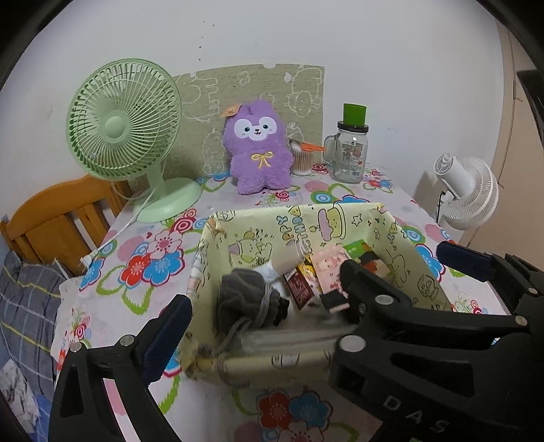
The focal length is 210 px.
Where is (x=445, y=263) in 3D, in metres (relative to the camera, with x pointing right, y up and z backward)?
(0.136, -0.020, -0.123)

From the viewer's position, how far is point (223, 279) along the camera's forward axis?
167 mm

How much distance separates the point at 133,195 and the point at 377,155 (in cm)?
75.0

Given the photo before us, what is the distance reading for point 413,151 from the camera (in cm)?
57.6

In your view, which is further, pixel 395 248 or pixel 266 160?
pixel 266 160

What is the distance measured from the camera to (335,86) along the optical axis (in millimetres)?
423

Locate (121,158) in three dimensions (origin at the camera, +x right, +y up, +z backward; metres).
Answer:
(-0.243, 0.126, -0.250)

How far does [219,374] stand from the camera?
9.3cm

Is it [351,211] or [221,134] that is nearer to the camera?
[351,211]

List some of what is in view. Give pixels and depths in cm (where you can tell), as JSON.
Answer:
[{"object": "pale yellow fabric basket", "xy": [272, 224], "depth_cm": 21.3}, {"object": "wooden chair", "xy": [58, 218]}, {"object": "green desk fan", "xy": [126, 136], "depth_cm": 23.0}, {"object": "grey drawstring pouch", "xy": [241, 296], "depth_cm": 16.0}, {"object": "green cap", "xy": [355, 115], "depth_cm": 36.6}, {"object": "purple plush toy", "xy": [258, 150], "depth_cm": 39.5}]

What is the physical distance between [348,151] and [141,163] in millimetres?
416

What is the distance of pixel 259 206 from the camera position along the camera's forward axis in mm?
397

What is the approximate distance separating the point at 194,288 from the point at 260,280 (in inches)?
2.31

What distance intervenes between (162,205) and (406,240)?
0.420m

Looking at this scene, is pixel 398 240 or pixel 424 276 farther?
pixel 398 240

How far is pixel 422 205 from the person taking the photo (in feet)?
2.458

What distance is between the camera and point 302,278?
0.192 meters

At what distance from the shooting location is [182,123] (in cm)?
42.4
